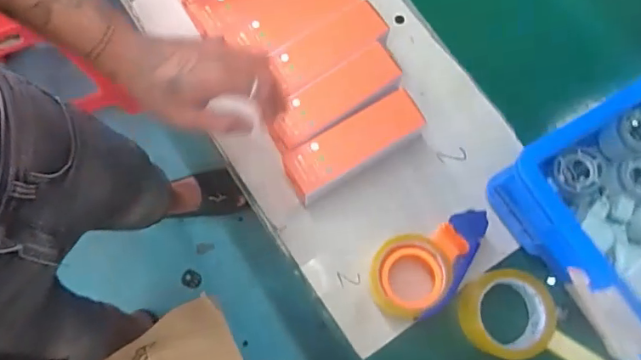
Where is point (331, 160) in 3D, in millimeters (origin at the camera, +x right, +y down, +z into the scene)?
(14, -24, 603)

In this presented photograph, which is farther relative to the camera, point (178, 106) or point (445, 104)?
point (445, 104)

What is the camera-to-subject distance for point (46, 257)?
58.7 centimetres

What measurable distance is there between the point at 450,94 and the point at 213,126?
360 millimetres

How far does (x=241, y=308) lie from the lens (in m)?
1.346

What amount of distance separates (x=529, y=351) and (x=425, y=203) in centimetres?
21.1

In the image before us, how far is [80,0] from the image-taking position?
408 mm

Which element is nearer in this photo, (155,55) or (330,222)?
(155,55)

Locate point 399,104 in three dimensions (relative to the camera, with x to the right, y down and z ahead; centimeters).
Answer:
(9.7, -9.4, 62.2)

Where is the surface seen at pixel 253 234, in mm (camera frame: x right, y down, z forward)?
(-184, 151, 1387)

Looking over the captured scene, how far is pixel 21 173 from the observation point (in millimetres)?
520

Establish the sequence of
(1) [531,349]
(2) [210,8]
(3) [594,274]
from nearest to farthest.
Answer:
(3) [594,274] → (1) [531,349] → (2) [210,8]

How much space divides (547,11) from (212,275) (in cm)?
102.0

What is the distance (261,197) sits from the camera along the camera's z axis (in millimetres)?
650

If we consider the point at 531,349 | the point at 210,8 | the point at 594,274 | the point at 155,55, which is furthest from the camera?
the point at 210,8

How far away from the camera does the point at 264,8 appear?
0.660m

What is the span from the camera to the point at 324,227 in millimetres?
647

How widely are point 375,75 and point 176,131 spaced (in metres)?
0.878

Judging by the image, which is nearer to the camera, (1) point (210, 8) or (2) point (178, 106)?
(2) point (178, 106)

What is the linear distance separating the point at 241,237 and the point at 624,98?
3.361 feet

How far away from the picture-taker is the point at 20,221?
55.7 centimetres

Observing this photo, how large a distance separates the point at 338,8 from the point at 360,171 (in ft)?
0.711

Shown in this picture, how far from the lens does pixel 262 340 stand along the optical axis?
1.318m
